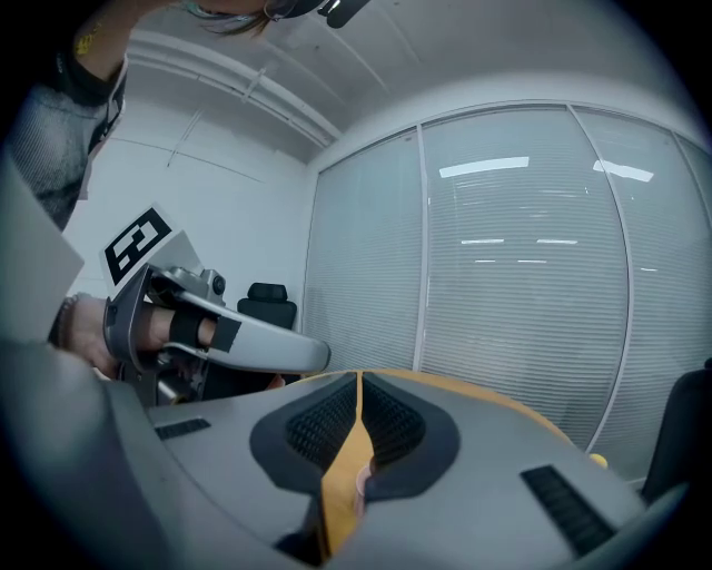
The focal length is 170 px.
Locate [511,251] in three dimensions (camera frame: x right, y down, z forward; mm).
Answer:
(716, -178, 616)

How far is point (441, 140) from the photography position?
2.677 feet

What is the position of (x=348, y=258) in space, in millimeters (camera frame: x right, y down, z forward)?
(-69, -220, 1216)

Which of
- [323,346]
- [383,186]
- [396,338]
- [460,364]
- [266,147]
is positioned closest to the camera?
[323,346]

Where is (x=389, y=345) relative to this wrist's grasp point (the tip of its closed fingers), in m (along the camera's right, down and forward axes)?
(0.197, 0.289, 0.866)

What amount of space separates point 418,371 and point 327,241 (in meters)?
1.169

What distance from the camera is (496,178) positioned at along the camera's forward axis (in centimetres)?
63.8

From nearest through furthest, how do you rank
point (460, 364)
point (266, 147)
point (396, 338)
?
point (460, 364), point (396, 338), point (266, 147)

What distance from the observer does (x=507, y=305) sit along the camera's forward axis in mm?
619

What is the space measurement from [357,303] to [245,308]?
982mm

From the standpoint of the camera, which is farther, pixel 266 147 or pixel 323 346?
pixel 266 147

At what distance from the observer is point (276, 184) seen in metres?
1.443

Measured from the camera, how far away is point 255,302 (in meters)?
1.335

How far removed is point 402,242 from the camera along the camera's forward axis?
3.173ft

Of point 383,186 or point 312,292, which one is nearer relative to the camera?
point 383,186

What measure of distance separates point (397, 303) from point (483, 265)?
49.8 cm

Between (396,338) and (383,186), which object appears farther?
(383,186)

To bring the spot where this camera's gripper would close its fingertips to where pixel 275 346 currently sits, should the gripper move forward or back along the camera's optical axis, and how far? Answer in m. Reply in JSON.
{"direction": "back", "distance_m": 0.018}

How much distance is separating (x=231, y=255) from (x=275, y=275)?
0.438m

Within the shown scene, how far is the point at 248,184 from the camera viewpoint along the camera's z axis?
1243 mm

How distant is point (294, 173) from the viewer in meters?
1.570

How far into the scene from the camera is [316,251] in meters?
1.456

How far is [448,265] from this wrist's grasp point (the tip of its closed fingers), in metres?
0.862

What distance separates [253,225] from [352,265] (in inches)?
39.73

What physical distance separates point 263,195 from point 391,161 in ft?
3.905

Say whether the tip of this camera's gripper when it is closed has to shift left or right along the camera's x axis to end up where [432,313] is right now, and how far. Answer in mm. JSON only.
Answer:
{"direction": "right", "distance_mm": 397}

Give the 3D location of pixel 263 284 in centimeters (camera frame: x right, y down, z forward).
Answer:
(-86.1, -4.0, 140.2)
